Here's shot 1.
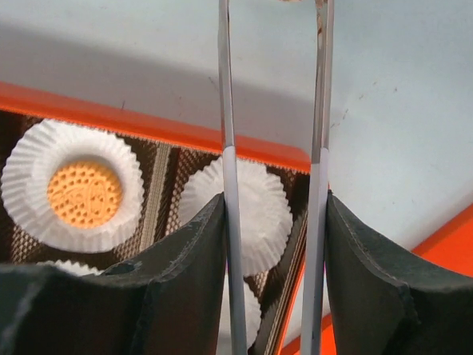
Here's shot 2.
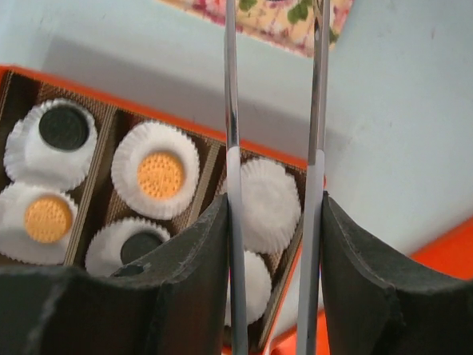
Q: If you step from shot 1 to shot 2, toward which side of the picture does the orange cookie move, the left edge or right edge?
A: Right edge
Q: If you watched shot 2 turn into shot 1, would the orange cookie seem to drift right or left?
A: Left
